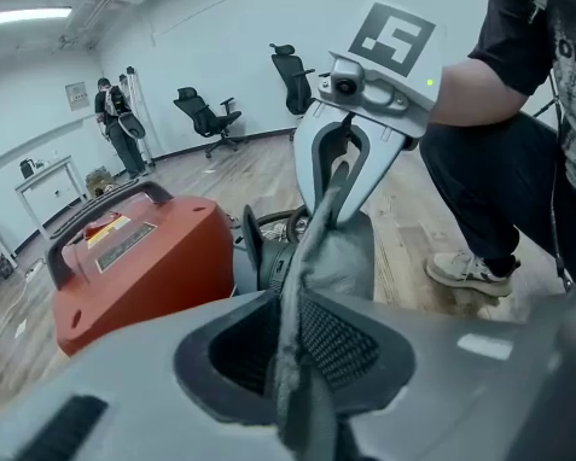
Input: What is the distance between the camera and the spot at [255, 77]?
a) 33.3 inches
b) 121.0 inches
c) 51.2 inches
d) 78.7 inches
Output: d
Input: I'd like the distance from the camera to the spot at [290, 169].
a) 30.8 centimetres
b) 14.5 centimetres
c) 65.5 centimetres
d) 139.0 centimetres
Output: d
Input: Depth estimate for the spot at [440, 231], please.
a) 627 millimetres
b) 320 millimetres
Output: a
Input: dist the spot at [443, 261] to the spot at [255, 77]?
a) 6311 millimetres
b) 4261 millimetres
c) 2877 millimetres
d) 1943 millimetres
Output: c
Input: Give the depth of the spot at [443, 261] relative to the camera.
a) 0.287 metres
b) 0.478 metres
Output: b
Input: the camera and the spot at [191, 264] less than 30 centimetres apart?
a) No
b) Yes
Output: b
